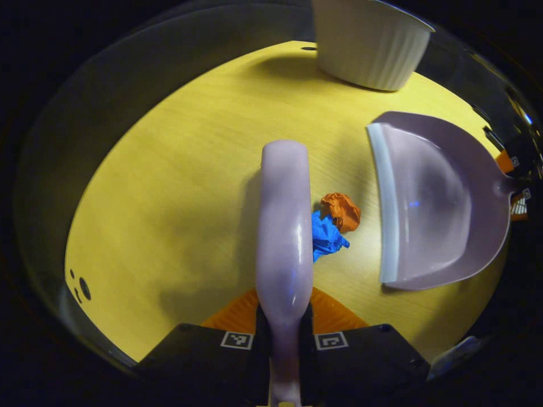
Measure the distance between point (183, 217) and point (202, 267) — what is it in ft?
0.187

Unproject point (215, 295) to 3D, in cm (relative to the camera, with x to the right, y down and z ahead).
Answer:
(-5.2, 9.4, 13.9)

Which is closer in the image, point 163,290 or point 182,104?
point 163,290

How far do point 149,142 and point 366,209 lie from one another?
0.936 feet

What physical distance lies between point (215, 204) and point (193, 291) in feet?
0.321

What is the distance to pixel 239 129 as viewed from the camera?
18.7cm

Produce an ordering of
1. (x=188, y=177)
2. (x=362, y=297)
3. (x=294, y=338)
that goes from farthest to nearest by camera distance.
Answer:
(x=188, y=177), (x=362, y=297), (x=294, y=338)

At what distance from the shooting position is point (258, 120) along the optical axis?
189 mm

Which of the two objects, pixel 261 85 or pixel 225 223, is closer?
pixel 225 223

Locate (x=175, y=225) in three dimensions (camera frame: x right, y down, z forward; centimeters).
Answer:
(-9.5, 2.5, 16.0)

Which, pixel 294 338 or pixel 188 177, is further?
pixel 188 177

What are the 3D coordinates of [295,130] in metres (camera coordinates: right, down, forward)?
(0.025, -0.090, 0.181)

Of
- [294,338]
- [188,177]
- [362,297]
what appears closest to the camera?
[294,338]

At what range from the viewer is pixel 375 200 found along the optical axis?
0.154 m

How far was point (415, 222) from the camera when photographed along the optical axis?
0.140m

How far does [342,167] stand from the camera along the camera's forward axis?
16.5cm

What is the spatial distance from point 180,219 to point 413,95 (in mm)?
426

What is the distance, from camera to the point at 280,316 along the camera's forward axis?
86mm

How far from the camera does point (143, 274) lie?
14.6 centimetres

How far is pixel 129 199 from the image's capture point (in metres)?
0.172

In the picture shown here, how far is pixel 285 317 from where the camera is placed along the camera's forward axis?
0.085 metres

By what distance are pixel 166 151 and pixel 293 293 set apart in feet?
0.712

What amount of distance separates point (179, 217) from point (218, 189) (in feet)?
0.167
